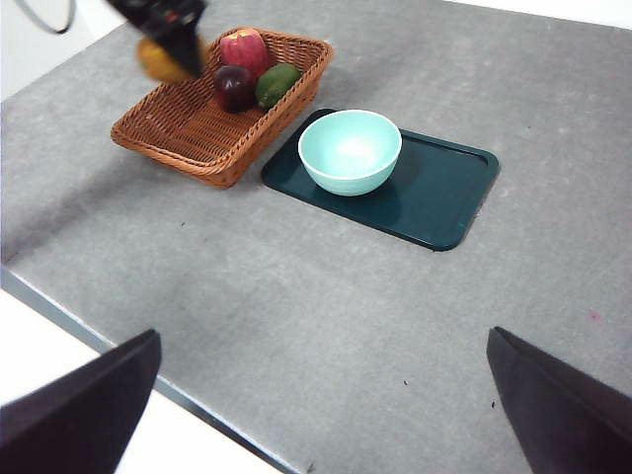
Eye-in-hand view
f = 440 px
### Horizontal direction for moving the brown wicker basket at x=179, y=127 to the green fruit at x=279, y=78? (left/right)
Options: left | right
right

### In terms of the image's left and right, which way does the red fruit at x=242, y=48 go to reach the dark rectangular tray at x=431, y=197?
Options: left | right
right

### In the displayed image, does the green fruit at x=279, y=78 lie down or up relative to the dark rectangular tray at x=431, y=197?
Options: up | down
up

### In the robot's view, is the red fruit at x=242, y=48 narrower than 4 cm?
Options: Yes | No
No

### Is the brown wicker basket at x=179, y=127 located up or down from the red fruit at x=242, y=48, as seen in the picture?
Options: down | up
down

